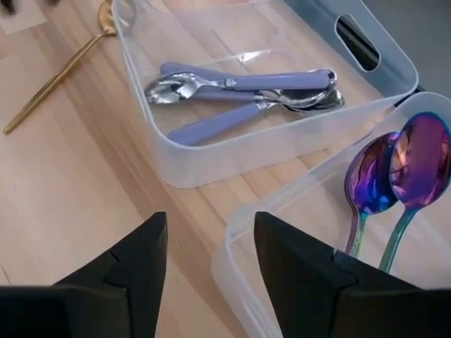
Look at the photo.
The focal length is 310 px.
To switch this shot from landscape to portrait, suppose you rotate it a quarter turn to the left, counterclockwise. Would the teal handle at pixel [409, 214] then sit above or below the gold spoon at pixel [101, 18]?
above
When shrinking the frame from the right edge only, which survives the crop longest, the teal handle at pixel [409, 214] or the gold spoon at pixel [101, 18]?
the gold spoon
When handing tools across in bottom-to-top image order, which of the gold spoon at pixel [101, 18] or the teal handle at pixel [409, 214] passes over first?
the teal handle
